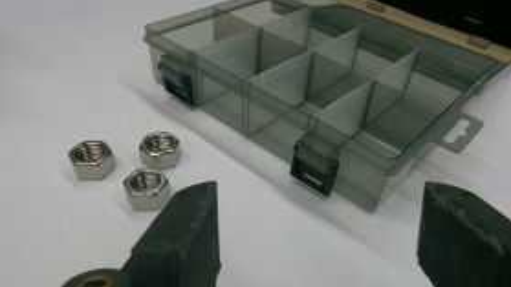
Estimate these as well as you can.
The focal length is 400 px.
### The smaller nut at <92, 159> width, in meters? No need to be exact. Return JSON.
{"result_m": 0.02}

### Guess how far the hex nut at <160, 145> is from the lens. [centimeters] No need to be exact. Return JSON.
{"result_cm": 24}

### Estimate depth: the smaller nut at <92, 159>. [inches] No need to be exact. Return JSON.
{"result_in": 9}

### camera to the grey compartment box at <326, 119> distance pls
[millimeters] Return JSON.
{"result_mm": 226}

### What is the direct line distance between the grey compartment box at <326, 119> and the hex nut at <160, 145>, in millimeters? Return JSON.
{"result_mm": 100}

